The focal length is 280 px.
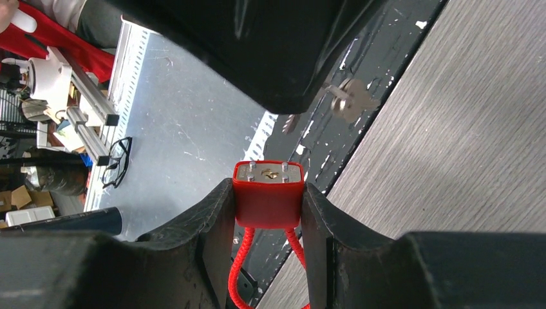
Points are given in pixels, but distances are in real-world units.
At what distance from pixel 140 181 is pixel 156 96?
187mm

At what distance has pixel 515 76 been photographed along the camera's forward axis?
21.8 cm

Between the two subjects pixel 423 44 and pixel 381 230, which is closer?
pixel 423 44

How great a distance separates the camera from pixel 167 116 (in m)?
0.515

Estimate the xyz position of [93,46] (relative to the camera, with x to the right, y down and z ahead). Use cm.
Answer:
(-52.3, -31.3, 79.4)

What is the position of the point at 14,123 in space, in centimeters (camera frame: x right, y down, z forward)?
(-264.6, -32.7, 280.4)

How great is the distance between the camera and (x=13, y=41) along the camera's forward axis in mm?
726

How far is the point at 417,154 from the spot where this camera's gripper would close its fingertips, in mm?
182

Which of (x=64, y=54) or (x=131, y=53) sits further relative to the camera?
(x=64, y=54)

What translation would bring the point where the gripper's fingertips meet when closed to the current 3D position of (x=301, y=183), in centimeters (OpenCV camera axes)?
(1.6, -0.4, -2.1)

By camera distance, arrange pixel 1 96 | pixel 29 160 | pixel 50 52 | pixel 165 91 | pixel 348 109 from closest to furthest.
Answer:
1. pixel 348 109
2. pixel 165 91
3. pixel 50 52
4. pixel 29 160
5. pixel 1 96

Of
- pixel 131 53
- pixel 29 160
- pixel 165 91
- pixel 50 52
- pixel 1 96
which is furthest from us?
pixel 1 96

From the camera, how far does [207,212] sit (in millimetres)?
98

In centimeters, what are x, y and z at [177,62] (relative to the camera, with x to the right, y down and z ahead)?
(-17.0, -16.3, 48.4)

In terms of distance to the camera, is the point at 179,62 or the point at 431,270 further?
the point at 179,62

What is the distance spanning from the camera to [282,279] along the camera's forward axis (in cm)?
37.3

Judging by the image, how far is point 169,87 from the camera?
0.505 m

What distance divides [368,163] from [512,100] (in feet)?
0.420

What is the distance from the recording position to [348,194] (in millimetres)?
310

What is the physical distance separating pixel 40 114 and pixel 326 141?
327.8 centimetres

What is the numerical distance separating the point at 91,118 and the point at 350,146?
2.176ft

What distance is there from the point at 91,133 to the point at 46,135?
9.529 feet

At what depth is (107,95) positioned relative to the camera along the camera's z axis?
691mm

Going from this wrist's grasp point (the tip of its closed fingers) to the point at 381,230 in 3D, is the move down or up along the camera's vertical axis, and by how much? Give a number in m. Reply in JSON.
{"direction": "down", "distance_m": 0.062}

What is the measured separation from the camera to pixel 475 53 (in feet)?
0.764

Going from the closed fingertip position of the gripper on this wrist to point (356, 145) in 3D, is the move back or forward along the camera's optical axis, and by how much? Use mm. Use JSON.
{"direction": "forward", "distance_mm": 154}

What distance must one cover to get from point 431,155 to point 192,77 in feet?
1.219
